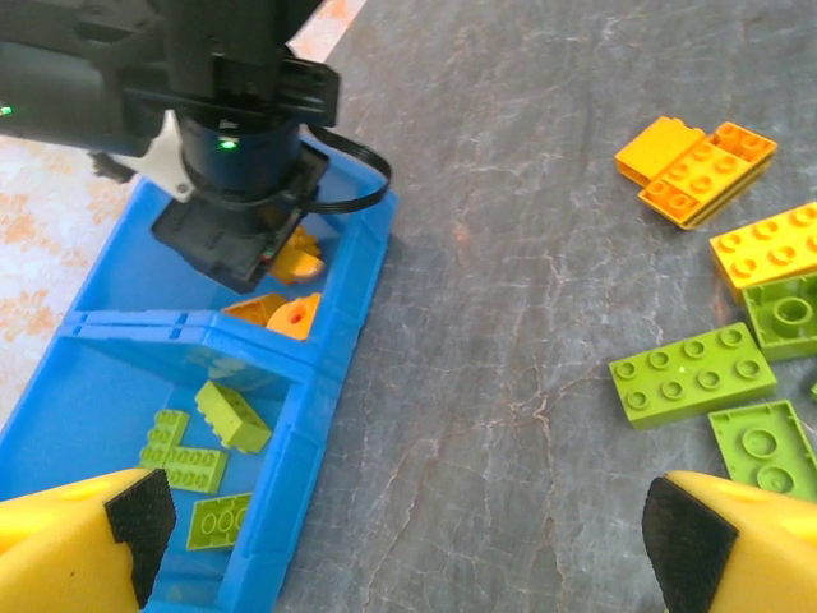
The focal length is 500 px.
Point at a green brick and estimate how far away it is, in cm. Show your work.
Position in the image: (710, 370)
Opposite edges: (682, 341), (704, 412)
Size in the image = √((704 - 682)² + (412 - 341)²) = 74 px
Actual size ≈ 3.4 cm
Depth = focal length × actual size / size in the image = 500 × 3.4 / 74 = 23.0 cm
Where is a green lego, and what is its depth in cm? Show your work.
Position in the image: (236, 424)
Opposite edges: (215, 432), (248, 404)
Size in the image = √((248 - 215)² + (432 - 404)²) = 43 px
Actual size ≈ 3.2 cm
Depth = focal length × actual size / size in the image = 500 × 3.2 / 43 = 37.2 cm
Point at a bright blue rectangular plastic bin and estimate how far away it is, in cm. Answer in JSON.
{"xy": [81, 422], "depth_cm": 40.7}
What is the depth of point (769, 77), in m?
0.304
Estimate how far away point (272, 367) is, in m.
0.304
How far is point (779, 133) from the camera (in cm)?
28.5
